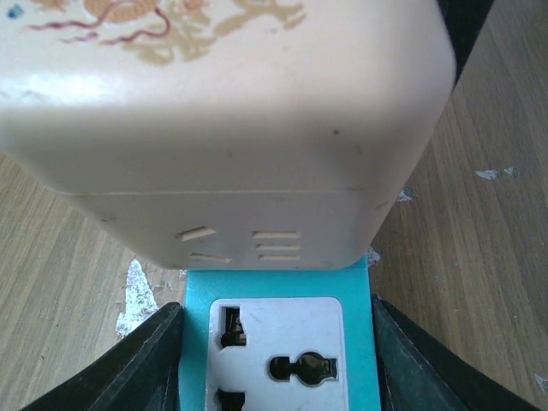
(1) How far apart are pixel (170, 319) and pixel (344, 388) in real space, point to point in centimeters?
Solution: 4.5
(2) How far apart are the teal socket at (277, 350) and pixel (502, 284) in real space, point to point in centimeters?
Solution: 9.8
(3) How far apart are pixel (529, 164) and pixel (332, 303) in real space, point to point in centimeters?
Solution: 13.0
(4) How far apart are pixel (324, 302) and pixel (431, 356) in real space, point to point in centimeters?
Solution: 2.9
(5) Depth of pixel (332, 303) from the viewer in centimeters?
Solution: 8.5
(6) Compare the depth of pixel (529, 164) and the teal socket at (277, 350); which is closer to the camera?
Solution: teal socket at (277, 350)
